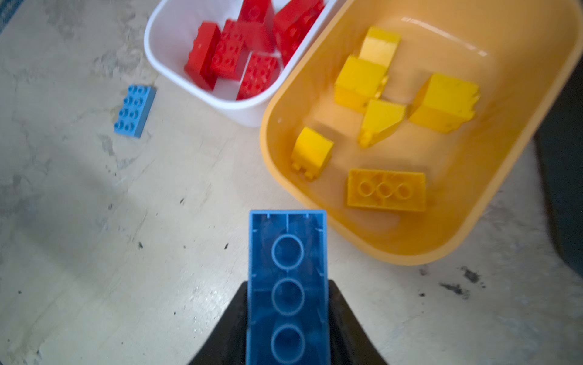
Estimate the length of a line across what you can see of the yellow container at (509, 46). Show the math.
Actual size ≈ 16.3 cm
Edges: (325, 28), (517, 157)
Apparent size = √((517 - 325)² + (157 - 28)²) = 231 px
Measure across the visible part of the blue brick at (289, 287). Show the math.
Actual size ≈ 3.0 cm
Edges: (247, 287), (328, 287)
Apparent size = 328 - 247 = 81 px
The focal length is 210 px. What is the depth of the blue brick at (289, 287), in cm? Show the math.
Depth = focal length × actual size / apparent size = 210 × 3.0 / 81 = 7.8 cm
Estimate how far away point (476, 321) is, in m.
0.173
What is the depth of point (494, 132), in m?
0.165
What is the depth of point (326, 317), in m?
0.077
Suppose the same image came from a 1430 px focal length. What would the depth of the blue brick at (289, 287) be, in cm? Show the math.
Depth = focal length × actual size / apparent size = 1430 × 3.0 / 81 = 53.0 cm
